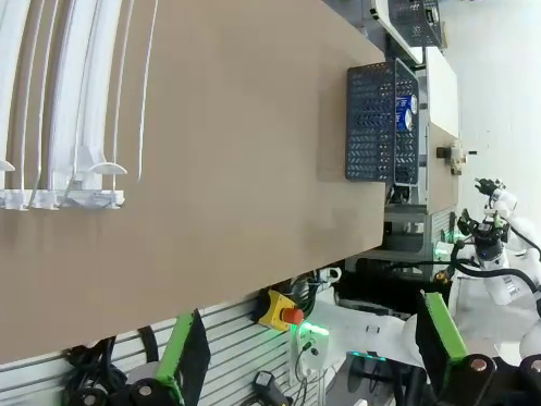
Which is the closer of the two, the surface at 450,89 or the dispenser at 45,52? The dispenser at 45,52.
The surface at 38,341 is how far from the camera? 35.1 centimeters.
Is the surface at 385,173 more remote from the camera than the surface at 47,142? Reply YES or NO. YES.
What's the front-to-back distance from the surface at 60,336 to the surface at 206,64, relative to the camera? 16.4 centimeters.
